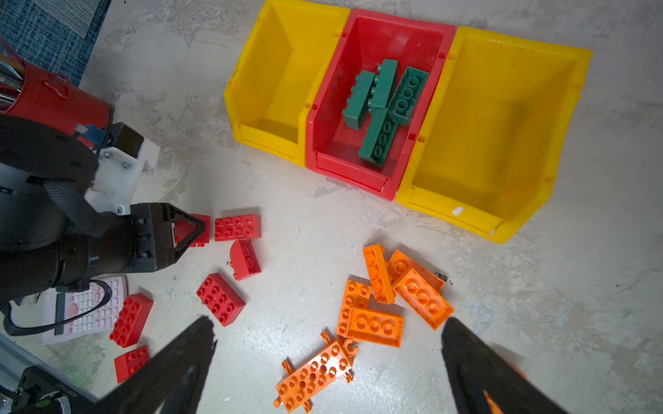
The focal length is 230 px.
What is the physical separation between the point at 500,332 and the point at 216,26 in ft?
2.015

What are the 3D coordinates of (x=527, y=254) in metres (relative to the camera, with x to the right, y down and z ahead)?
(0.228, 0.054, 0.266)

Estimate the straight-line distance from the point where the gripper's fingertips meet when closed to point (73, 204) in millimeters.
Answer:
182

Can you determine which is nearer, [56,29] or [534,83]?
[534,83]

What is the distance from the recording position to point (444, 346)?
94 mm

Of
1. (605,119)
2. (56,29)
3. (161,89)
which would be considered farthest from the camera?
(56,29)

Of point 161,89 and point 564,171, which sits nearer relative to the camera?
point 564,171

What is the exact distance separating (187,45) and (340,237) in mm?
442

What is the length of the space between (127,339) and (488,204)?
1.723 ft

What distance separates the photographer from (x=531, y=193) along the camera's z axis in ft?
0.701

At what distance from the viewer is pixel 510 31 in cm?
30.9

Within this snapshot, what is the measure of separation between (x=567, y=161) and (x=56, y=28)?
92.2 cm

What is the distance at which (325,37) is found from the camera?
12.57 inches

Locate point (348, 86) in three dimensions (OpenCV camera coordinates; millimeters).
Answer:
(28, -148, 314)

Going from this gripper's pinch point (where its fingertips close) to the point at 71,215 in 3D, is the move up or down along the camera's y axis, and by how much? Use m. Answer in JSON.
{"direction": "up", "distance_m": 0.043}

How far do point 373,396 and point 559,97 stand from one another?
1.167ft

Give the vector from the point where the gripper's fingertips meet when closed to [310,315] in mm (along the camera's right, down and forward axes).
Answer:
(-21, 88, 214)

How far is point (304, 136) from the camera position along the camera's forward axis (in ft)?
0.918

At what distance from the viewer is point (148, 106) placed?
0.434 m

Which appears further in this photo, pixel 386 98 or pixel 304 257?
pixel 304 257

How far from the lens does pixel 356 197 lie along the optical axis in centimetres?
32.0

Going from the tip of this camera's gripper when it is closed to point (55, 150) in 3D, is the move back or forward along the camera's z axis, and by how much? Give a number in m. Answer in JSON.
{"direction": "forward", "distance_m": 0.055}

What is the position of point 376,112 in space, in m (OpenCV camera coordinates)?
(0.063, -0.108, 0.297)

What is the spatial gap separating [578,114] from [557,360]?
0.861 ft

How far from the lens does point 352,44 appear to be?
28.6cm

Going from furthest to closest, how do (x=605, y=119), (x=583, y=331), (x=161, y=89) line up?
(x=161, y=89) → (x=605, y=119) → (x=583, y=331)

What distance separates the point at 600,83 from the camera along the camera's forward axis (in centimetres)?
27.7
